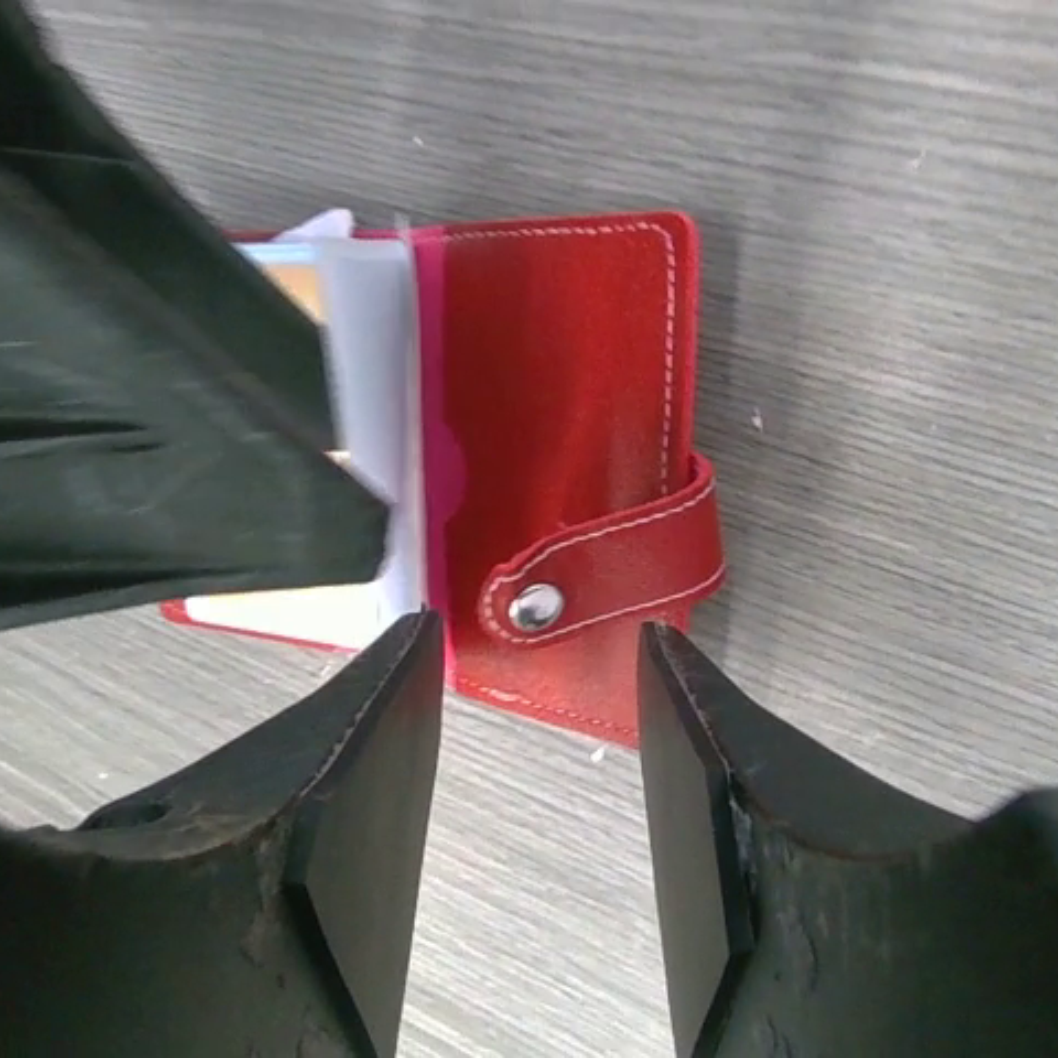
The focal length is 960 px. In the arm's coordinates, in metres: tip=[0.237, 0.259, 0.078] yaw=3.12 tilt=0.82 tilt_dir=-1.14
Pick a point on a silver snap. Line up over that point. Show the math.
Silver snap: at (534, 611)
Where the gripper would land: (586, 610)
Gap right in the picture ≈ -0.008 m
Gap up in the picture ≈ 0.000 m
Picture right, in the arm's axes = (cos(yaw), sin(yaw)) = (cos(3.12), sin(3.12)) = (-1.000, 0.022)
Picture up, in the arm's axes = (-sin(yaw), cos(yaw)) = (-0.022, -1.000)
Move = gap right × picture right + gap up × picture up = -0.008 × (-1.000, 0.022) + 0.000 × (-0.022, -1.000) = (0.008, 0.000) m
Goal = tip + move = (0.237, 0.259) + (0.008, 0.000) = (0.245, 0.259) m
Length of the move = √(0.008² + 0.000²) = 0.008 m
Lined up before the move (within 0.02 m)? 0.008 < 0.02, so yes
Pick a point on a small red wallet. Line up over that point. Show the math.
Small red wallet: at (501, 287)
Where the gripper would land: (586, 610)
Gap right in the picture ≈ -0.025 m
Gap up in the picture ≈ 0.057 m
Picture right, in the arm's axes = (cos(yaw), sin(yaw)) = (cos(3.12), sin(3.12)) = (-1.000, 0.022)
Picture up, in the arm's axes = (-sin(yaw), cos(yaw)) = (-0.022, -1.000)
Move = gap right × picture right + gap up × picture up = -0.025 × (-1.000, 0.022) + 0.057 × (-0.022, -1.000) = (0.024, -0.058) m
Goal = tip + move = (0.237, 0.259) + (0.024, -0.058) = (0.261, 0.201) m
Length of the move = √(0.024² + (-0.058)²) = 0.063 m
Lined up before the move (within 0.02 m)? 0.063 ≥ 0.02, so no
